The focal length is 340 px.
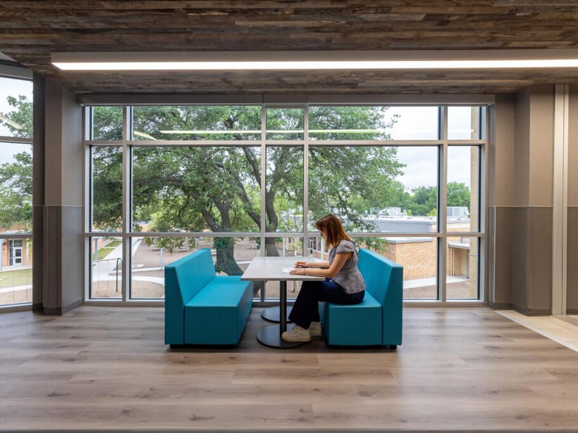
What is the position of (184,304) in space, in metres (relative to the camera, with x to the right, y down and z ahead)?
(-1.03, 0.87, 3.34)

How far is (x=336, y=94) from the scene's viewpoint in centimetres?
472

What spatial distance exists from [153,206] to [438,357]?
413cm

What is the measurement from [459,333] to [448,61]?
9.48 ft

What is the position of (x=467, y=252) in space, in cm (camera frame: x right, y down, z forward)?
(264, 53, 508)

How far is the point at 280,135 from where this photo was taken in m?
4.87

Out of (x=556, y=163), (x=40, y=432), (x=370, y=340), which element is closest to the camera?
(x=40, y=432)

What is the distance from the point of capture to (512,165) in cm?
482

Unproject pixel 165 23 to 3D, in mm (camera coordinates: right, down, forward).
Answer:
(-1111, -1731, 3037)

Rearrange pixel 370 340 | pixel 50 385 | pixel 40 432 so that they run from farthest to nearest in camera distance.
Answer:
1. pixel 370 340
2. pixel 50 385
3. pixel 40 432

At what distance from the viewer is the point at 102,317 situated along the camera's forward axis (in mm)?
4345

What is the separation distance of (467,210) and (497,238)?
55cm

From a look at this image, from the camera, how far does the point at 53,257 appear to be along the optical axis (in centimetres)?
448

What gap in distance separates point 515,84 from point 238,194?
395 centimetres

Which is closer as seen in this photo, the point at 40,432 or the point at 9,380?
the point at 40,432

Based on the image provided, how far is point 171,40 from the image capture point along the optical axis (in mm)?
3327

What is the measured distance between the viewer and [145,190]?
5.01 m

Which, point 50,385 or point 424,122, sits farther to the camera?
point 424,122

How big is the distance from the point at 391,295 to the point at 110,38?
3692 mm

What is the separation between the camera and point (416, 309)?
486cm

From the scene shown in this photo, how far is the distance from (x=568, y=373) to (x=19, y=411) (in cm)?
427

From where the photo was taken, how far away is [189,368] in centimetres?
298

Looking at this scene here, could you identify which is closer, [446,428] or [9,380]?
[446,428]
